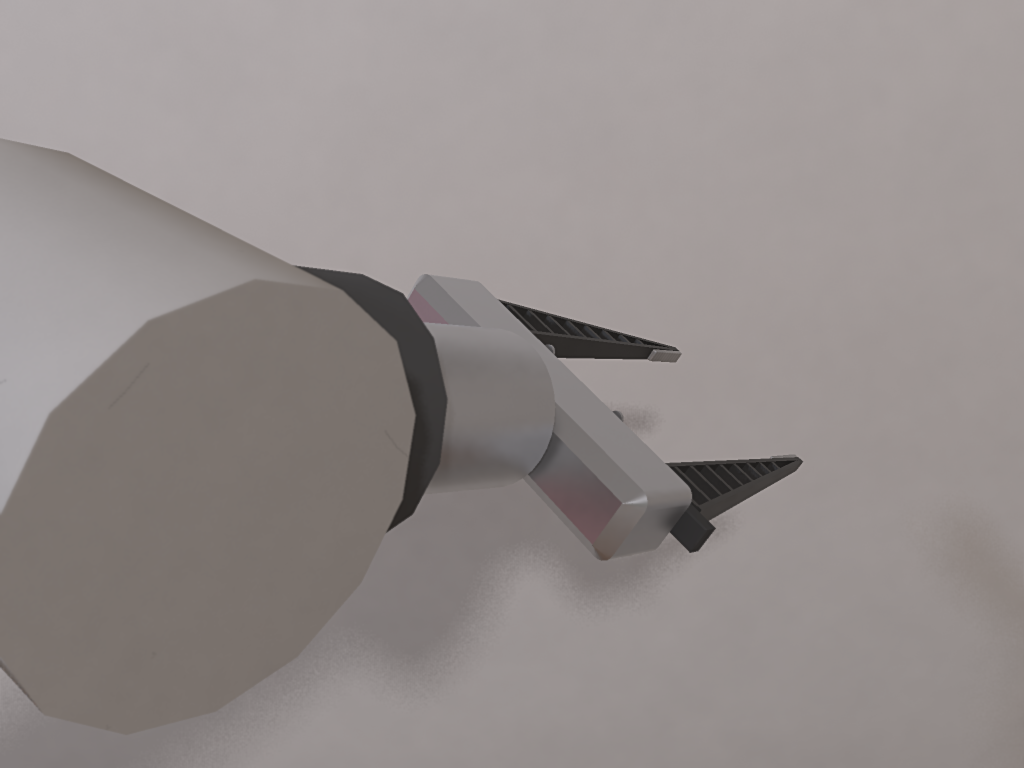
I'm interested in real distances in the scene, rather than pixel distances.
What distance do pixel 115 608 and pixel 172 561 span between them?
1.2cm

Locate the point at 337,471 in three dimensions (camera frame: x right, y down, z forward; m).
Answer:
(-0.034, 0.017, 0.214)

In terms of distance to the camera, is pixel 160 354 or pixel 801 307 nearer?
pixel 160 354

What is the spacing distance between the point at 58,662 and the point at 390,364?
7.9cm

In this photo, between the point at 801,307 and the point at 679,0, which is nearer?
the point at 679,0

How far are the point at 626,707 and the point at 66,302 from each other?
2.223 feet

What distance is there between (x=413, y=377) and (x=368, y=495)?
3.7 centimetres

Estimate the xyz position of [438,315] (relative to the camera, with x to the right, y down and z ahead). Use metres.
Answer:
(-0.023, -0.021, 0.342)

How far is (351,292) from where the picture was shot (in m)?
0.252

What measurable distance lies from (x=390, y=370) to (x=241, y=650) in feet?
0.202

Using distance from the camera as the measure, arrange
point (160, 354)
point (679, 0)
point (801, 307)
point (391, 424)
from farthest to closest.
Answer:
1. point (801, 307)
2. point (679, 0)
3. point (391, 424)
4. point (160, 354)

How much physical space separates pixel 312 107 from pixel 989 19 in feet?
1.112

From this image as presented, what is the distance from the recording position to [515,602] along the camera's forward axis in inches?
28.64

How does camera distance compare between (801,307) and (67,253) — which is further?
(801,307)

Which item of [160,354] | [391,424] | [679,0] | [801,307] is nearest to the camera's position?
[160,354]

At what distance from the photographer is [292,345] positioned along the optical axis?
0.631ft

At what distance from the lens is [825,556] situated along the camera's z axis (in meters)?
0.726

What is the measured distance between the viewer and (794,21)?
53.8 cm

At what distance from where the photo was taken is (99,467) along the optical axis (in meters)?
0.171

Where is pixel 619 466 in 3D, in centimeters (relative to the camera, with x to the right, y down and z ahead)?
(3.0, 2.3, 30.5)

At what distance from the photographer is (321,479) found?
211 millimetres

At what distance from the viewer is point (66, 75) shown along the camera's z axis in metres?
0.527

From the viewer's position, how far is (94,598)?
0.181 m
